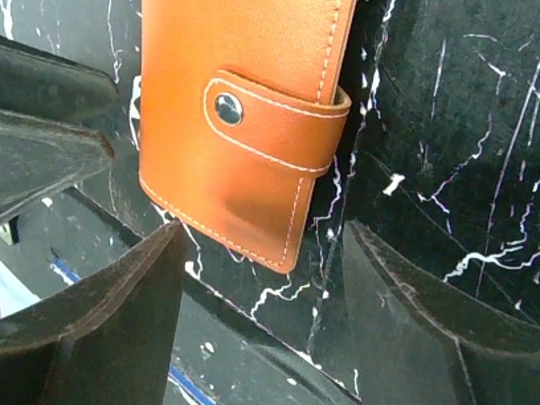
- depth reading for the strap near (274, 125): 137 mm.
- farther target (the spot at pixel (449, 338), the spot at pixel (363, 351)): The spot at pixel (363, 351).
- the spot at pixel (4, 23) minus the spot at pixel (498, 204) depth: 135 mm.
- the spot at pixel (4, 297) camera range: 459 mm.
